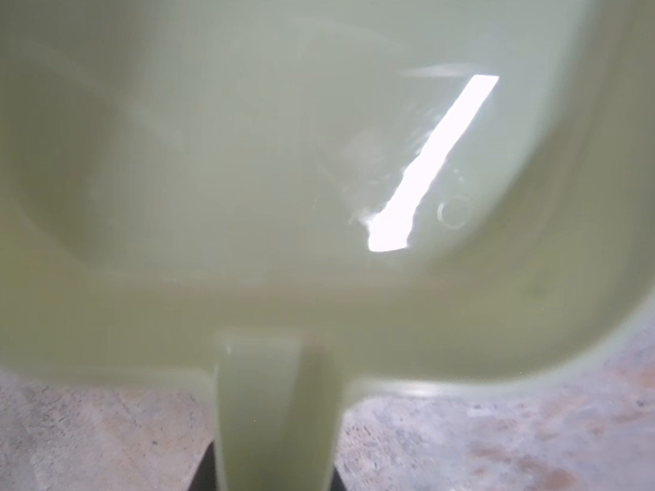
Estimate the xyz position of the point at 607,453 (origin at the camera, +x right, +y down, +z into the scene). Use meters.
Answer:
(0.074, 0.052, 0.126)

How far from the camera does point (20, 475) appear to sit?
0.438 ft

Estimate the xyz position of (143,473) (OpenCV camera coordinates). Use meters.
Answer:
(-0.064, 0.074, 0.132)

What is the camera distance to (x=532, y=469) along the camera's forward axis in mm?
129

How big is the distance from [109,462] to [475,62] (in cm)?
15.3

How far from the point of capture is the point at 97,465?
131 millimetres

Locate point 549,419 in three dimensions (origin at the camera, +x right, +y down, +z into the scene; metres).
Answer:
(0.058, 0.043, 0.121)

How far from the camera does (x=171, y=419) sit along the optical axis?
0.122m

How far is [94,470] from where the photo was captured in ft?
0.432

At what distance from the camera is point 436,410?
0.393 ft

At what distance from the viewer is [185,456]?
128mm

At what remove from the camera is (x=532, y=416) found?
0.396 feet

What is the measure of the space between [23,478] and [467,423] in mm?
155

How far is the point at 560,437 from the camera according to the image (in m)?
0.124
